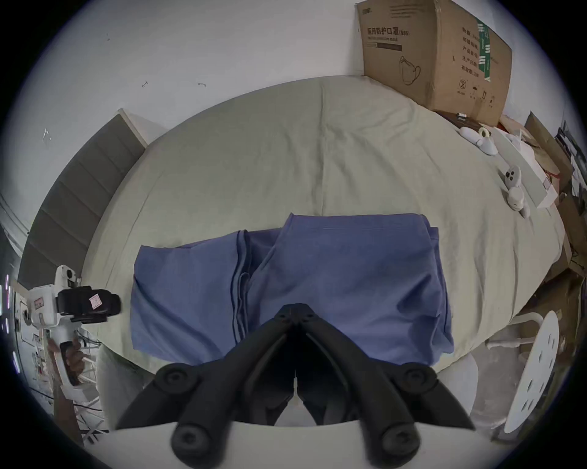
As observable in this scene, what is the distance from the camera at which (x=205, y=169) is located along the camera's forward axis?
1.157ft

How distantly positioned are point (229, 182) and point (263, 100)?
497 mm

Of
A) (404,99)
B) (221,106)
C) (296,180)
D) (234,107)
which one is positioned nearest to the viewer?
(296,180)

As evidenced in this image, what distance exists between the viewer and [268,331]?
75mm

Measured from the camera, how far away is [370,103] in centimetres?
39.2

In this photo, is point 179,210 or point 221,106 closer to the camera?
point 179,210

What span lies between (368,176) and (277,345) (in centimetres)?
25.5

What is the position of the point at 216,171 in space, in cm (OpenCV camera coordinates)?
(-16.5, -13.6, 33.4)

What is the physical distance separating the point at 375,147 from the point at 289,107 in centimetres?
33.1

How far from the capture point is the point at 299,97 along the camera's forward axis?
492 millimetres

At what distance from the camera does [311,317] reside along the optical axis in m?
0.086

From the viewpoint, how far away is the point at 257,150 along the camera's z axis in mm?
340

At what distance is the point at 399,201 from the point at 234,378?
25.5 cm

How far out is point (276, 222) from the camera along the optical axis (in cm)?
23.3

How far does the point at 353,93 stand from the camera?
0.453 metres

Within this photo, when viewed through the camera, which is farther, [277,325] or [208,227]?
[208,227]

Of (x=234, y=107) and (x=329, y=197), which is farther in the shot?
(x=234, y=107)

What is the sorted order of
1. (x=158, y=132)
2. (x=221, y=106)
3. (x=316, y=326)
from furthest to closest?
(x=158, y=132)
(x=221, y=106)
(x=316, y=326)

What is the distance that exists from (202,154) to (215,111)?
476mm

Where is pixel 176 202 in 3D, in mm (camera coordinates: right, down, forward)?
(-254, -71, 319)

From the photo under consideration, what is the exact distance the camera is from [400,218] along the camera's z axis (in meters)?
0.173

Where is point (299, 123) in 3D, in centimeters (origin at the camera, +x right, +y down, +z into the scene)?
(1.5, -27.1, 36.9)

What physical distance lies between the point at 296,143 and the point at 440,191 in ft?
0.924
